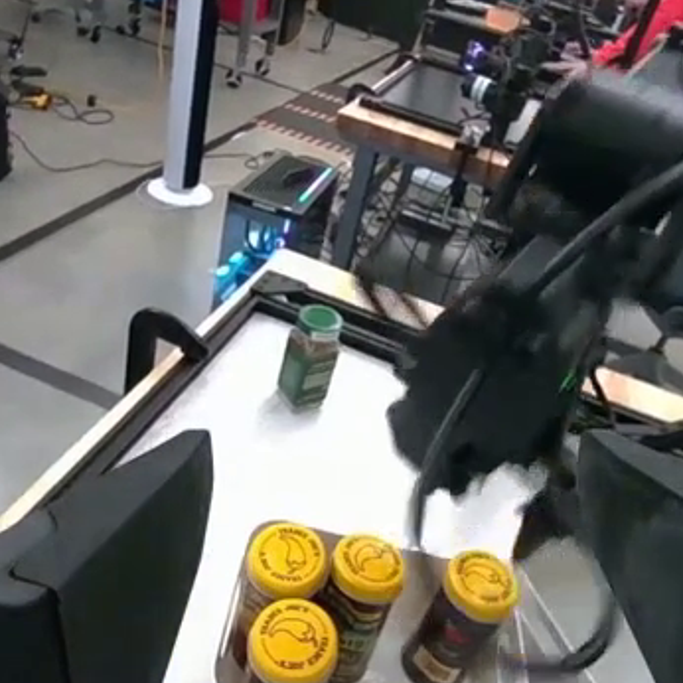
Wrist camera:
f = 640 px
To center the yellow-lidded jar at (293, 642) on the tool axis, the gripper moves 3.9 cm left and 21.6 cm down.
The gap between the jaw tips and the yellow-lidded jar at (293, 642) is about 28.4 cm.
